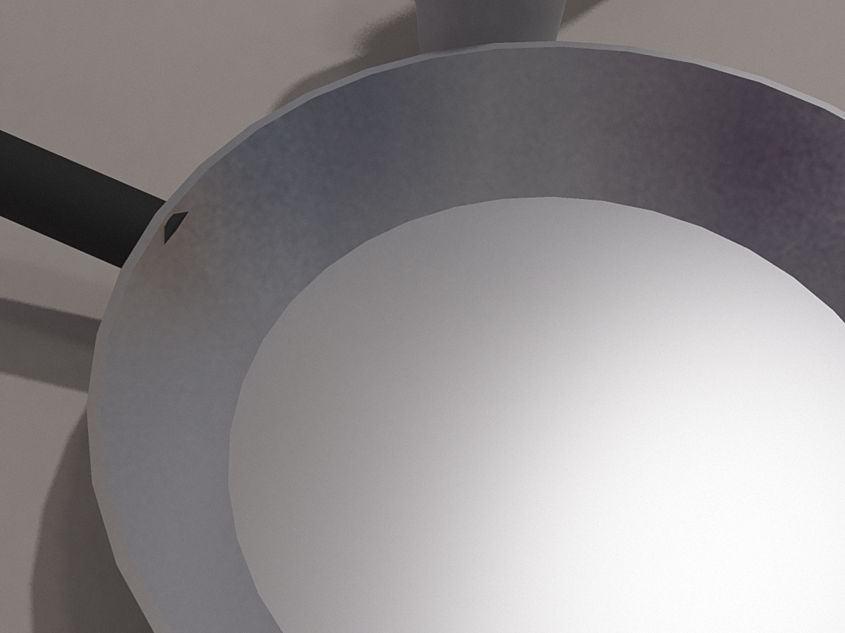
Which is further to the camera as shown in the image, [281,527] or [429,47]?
[429,47]

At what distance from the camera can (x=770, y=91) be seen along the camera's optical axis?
32.4cm

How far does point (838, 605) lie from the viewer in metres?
0.261

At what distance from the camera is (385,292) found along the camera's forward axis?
0.323 m

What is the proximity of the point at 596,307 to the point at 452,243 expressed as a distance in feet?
0.163

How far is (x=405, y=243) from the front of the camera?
336mm

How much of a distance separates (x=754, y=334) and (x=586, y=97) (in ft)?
0.296

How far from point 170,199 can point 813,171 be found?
18.7 centimetres

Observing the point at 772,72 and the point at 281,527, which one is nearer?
the point at 281,527

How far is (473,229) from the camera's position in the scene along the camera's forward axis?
34.0 cm

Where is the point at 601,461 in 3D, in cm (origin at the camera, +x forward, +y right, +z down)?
(28.6, 4.7, 3.8)

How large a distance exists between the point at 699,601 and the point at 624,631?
21 millimetres

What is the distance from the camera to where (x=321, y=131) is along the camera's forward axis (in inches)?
12.59

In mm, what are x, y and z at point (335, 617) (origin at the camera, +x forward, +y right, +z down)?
(257, -21, 72)

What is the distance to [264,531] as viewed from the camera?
0.271 meters

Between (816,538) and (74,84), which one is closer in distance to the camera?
(816,538)

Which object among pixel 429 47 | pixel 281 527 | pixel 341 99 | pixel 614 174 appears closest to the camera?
pixel 281 527

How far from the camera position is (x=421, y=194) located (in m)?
0.341

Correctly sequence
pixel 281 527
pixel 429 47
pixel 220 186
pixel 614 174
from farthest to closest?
pixel 429 47
pixel 614 174
pixel 220 186
pixel 281 527

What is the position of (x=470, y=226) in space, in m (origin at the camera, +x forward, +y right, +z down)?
(0.341, 0.015, -0.029)

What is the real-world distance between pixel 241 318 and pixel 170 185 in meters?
0.076

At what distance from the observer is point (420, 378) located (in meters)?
0.303

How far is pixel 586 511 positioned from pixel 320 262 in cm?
11.1
